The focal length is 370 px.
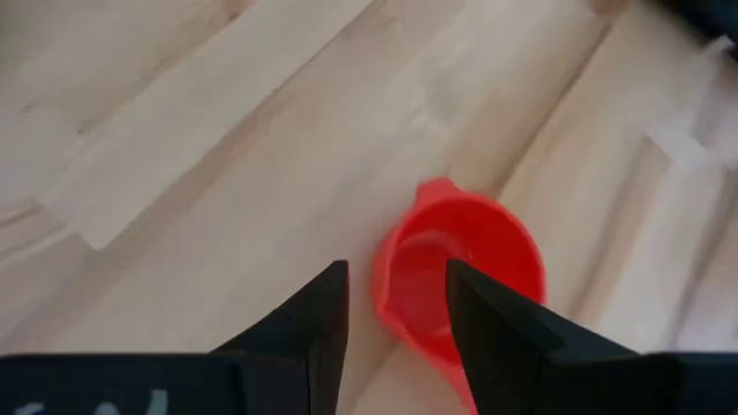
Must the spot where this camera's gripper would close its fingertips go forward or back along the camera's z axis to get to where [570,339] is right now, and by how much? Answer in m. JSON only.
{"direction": "back", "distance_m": 0.048}

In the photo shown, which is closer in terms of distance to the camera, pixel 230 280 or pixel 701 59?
pixel 230 280

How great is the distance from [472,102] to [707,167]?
0.609ft

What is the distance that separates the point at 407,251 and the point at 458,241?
2.9 centimetres

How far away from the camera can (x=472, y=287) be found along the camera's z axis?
8.5cm

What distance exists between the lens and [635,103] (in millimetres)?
260

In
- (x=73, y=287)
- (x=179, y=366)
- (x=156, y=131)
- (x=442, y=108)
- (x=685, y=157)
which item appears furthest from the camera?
(x=685, y=157)

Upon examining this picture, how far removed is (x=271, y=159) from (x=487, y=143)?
12.6 cm

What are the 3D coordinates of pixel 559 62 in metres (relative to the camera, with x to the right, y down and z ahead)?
(0.132, -0.100, 0.252)

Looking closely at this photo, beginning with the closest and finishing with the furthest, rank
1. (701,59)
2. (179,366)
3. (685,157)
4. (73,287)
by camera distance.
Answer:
(179,366) → (73,287) → (685,157) → (701,59)

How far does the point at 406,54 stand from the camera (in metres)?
0.224

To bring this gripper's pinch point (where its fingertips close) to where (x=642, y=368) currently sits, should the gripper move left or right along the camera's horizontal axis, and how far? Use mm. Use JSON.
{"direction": "right", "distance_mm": 20}

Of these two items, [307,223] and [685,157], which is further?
[685,157]

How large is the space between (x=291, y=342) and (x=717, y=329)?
297mm

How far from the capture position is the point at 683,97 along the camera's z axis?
27.3cm

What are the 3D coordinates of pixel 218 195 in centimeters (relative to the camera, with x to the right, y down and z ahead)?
(-7.2, -0.7, 18.0)

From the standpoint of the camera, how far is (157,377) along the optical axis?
0.034 meters

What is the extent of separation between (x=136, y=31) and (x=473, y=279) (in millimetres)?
205

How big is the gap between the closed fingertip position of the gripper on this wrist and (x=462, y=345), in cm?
2.7

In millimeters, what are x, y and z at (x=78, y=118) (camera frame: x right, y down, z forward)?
(-135, -43, 173)

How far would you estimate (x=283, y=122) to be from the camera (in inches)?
7.73

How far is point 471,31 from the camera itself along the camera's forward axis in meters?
0.240

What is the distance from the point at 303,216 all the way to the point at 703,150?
29.0 centimetres

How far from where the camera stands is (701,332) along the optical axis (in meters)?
0.230

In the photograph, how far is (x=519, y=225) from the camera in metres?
0.169

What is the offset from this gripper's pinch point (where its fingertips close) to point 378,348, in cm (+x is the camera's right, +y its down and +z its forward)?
(-0.5, 5.0, 7.3)

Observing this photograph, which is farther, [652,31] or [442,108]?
[652,31]
